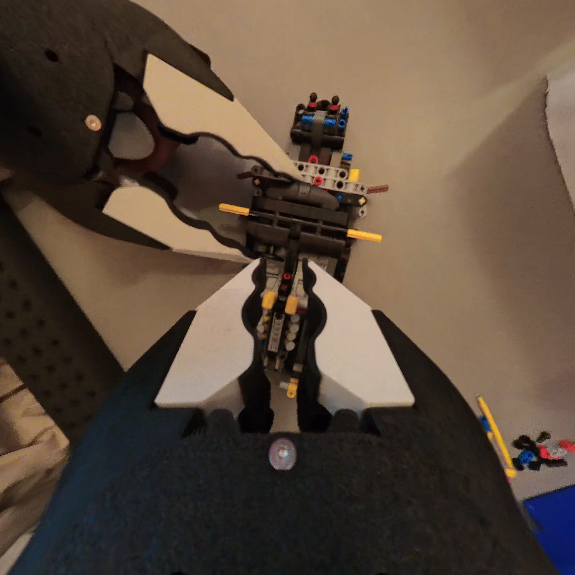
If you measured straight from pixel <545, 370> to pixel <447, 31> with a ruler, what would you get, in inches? roughly 11.3 in
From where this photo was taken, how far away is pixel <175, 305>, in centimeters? roughly 24.2 cm
